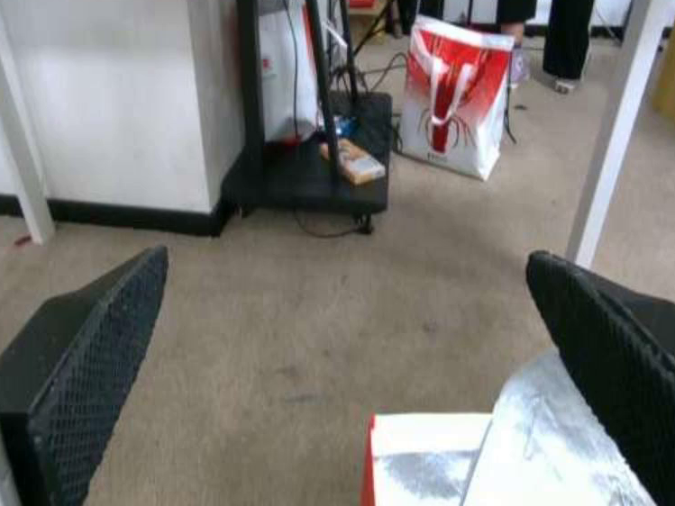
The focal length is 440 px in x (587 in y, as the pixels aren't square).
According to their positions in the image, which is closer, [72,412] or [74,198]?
[72,412]

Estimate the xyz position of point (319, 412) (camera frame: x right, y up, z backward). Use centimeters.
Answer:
(-3.1, -19.1, -69.7)

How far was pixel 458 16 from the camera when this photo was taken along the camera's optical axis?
270.6 cm

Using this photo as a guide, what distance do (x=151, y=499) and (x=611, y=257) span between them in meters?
1.016

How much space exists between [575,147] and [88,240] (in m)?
1.471

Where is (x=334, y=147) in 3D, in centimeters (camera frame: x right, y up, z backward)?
(-0.9, 18.9, -104.4)

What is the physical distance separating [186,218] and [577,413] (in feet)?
2.862

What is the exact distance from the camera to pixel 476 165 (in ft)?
4.177

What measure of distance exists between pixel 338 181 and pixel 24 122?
0.748 meters

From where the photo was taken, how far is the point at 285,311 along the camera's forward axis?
860 mm

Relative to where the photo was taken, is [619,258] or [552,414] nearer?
[552,414]

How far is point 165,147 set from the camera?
0.958 meters

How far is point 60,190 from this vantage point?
1.035 meters

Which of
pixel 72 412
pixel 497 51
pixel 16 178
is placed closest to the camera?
pixel 72 412

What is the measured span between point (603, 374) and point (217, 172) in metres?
1.020

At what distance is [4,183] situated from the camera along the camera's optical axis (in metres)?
1.047

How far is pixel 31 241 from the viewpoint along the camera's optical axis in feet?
3.291

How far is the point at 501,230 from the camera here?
109.5cm

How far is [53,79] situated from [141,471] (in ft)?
2.301

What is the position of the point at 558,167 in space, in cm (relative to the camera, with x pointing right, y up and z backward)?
(66.4, 19.3, -135.9)

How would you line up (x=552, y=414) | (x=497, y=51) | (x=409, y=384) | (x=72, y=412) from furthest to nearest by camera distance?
(x=497, y=51)
(x=409, y=384)
(x=552, y=414)
(x=72, y=412)

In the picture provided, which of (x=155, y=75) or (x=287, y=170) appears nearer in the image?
(x=155, y=75)

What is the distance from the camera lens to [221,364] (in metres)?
0.759
